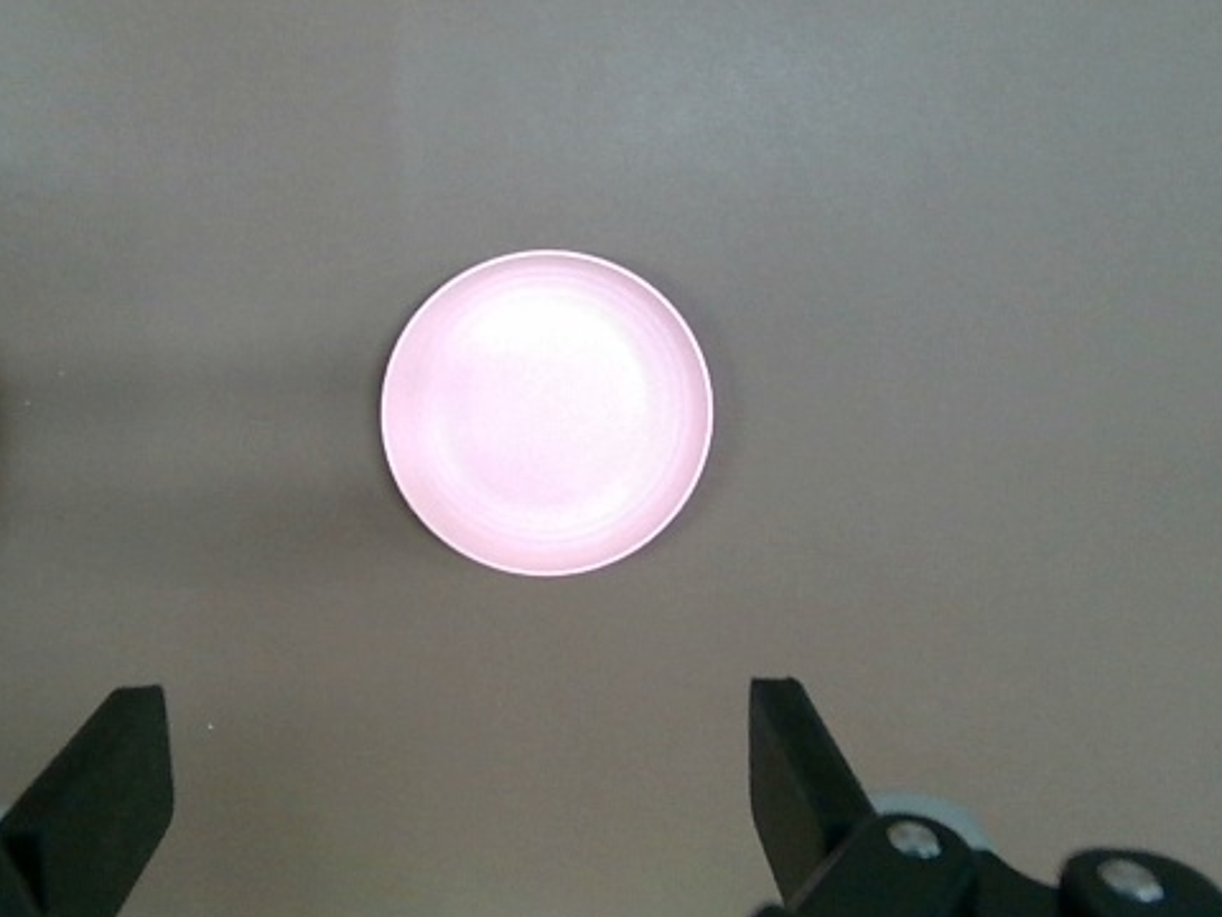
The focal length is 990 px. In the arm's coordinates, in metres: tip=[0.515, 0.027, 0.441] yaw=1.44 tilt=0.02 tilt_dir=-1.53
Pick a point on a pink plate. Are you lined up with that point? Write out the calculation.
Pink plate: at (546, 383)
Going straight down, the gripper lands at: (516, 355)
Gap right in the picture ≈ 0.017 m
Gap up in the picture ≈ -0.017 m
Picture right, in the arm's axes = (cos(yaw), sin(yaw)) = (cos(1.44), sin(1.44)) = (0.130, 0.991)
Picture up, in the arm's axes = (-sin(yaw), cos(yaw)) = (-0.991, 0.130)
Move = gap right × picture right + gap up × picture up = 0.017 × (0.130, 0.991) + (-0.017) × (-0.991, 0.130) = (0.019, 0.015) m
New position = tip + move = (0.515, 0.027) + (0.019, 0.015) = (0.534, 0.042) m
Length of the move = √(0.019² + 0.015²) = 0.024 m
Lined up (within 0.02 m)? 0.024 ≥ 0.02, so no
